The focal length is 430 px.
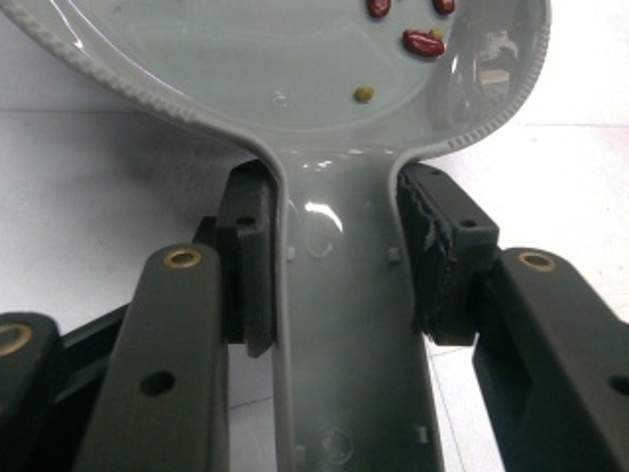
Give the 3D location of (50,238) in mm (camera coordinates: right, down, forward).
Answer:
(-71, 1, 113)

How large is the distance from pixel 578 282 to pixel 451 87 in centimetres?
8.6

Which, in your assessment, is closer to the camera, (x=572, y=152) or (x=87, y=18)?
(x=87, y=18)

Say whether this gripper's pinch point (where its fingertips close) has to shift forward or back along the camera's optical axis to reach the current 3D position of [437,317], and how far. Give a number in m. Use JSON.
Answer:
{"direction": "back", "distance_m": 0.022}

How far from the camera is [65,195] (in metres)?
0.12

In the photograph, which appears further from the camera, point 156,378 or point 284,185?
point 284,185

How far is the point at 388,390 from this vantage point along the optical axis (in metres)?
0.08

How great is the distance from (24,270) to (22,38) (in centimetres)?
7.5

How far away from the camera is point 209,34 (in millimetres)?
120

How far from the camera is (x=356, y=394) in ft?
0.27

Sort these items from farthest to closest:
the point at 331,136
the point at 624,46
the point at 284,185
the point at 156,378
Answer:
1. the point at 624,46
2. the point at 331,136
3. the point at 284,185
4. the point at 156,378

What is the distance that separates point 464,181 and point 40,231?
5.97 inches

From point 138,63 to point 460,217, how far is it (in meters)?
0.09

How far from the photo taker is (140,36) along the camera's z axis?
0.363ft

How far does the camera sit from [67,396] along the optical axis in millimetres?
61

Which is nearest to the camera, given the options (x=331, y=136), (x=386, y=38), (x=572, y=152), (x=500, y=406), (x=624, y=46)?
(x=500, y=406)

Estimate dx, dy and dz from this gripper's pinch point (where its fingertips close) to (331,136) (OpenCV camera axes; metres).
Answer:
(0.002, -0.023, 0.013)

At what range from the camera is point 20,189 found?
0.11 m

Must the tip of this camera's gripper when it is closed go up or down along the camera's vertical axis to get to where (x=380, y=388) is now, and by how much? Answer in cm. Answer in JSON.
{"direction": "down", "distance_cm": 3.4}

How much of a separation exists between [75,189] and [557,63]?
0.25m

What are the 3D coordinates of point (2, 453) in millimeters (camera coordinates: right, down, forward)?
(-35, 25, 47)

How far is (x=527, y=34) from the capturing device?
0.451 feet

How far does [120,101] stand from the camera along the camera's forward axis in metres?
0.14

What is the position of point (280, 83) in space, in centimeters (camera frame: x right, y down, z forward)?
(-1.0, -4.5, 12.7)

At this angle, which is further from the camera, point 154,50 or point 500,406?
point 154,50

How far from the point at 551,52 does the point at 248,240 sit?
237 millimetres

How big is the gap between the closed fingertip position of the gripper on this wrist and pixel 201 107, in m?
0.05
